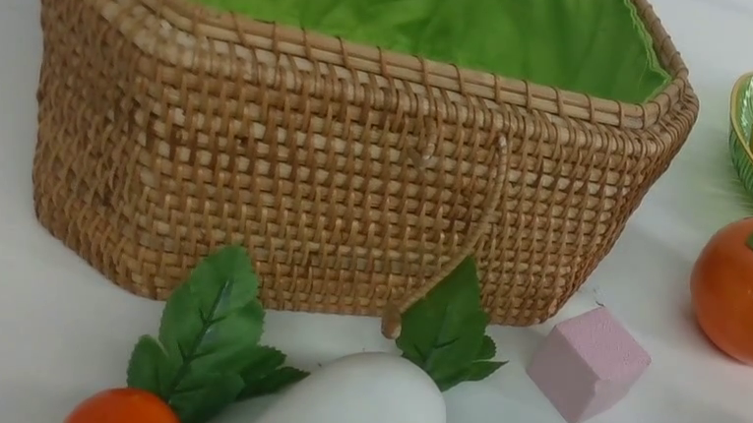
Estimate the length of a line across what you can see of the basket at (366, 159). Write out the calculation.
Real size: about 26.0 cm
Edges: (38, 109), (689, 131)
Size in the image = sqrt((689 - 38)^2 + (131 - 109)^2) = 651 px
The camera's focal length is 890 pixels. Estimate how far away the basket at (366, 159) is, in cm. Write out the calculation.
Depth = focal length * real size / size in the image = 890 * 26.0 / 651 = 35.5 cm
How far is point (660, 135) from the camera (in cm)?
36.4
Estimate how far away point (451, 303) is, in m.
0.36
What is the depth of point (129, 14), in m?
0.29
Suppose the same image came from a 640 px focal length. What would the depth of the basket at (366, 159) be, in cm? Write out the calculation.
Depth = focal length * real size / size in the image = 640 * 26.0 / 651 = 25.6 cm
